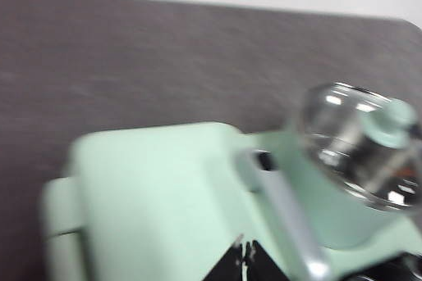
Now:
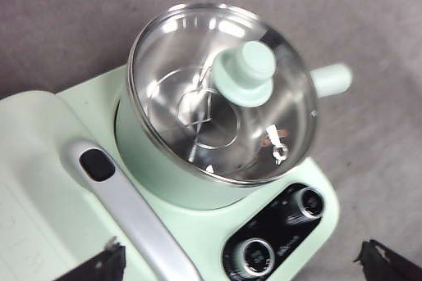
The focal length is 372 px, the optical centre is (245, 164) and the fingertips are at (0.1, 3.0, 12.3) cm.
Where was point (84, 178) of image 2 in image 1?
[252, 171]
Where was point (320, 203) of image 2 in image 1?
out of view
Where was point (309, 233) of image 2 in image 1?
out of view
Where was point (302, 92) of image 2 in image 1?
[421, 152]
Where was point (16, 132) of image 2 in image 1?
[206, 142]
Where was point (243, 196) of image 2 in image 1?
[364, 238]
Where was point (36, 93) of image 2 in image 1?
[222, 124]
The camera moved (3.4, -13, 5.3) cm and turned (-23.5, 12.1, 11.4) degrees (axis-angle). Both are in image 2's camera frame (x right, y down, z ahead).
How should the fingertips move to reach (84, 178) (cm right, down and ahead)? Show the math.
Match in image 1: (252, 171)
Lens distortion: small
With the camera's turn undone = (252, 171) rotated by (23.5, -12.1, -11.4) degrees = (154, 16)
Disparity in y = 16 − 178 = -162 px
Pixels from centre = 16 − 164 = -148 px
Depth = (focal length × move down − pixels from centre × move ahead) ÷ disparity = (372 × (-13) − (-148) × 5.3) ÷ (-162) = (-4836 − (-784.4)) ÷ (-162) = -4051.6 ÷ (-162) = 25.0 cm
Right of the camera ≈ -10.7 cm
Down from the camera ≈ 0.9 cm
Offset = (right, down, depth) − fingertips = (-10.7, 0.9, 25.0) − (0.1, 3.0, 12.3) = (-10.8, -2.1, 12.7) cm
Between the fingers? no
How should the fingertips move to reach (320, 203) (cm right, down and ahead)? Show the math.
Match in image 1: out of view, so can't triangulate
Depth ≈ 37.4 cm
Right of the camera = (x − centre x) × depth ÷ focal length = (320 − 245) × 37.4 ÷ 372 = 7.5 cm
Down from the camera = (y − centre y) × depth ÷ focal length = (203 − 164) × 37.4 ÷ 372 = 3.9 cm
Offset = (right, down, depth) − fingertips = (7.5, 3.9, 37.4) − (0.1, 3.0, 12.3) = (7.4, 0.9, 25.1) cm
Between the fingers? no
